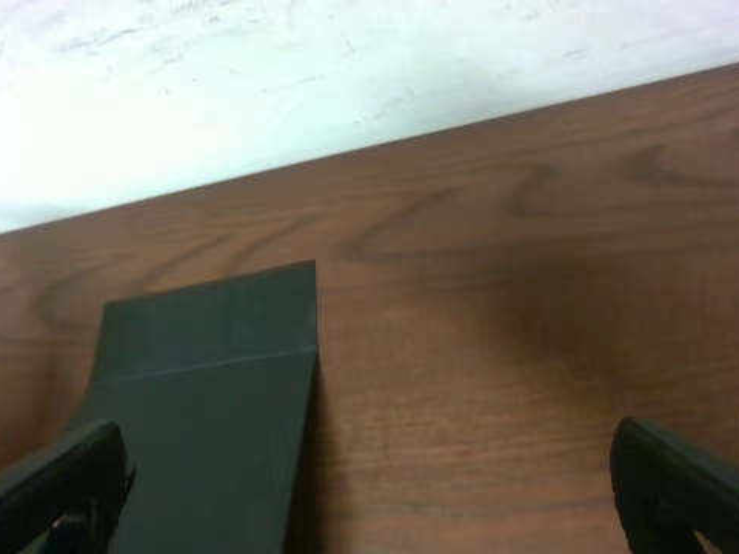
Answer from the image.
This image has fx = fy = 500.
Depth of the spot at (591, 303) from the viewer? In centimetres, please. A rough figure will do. about 34 centimetres
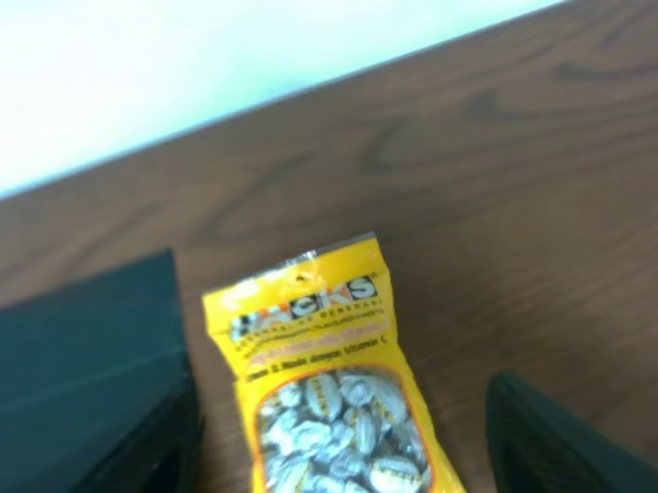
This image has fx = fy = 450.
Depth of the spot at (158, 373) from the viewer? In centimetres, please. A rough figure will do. about 28 centimetres
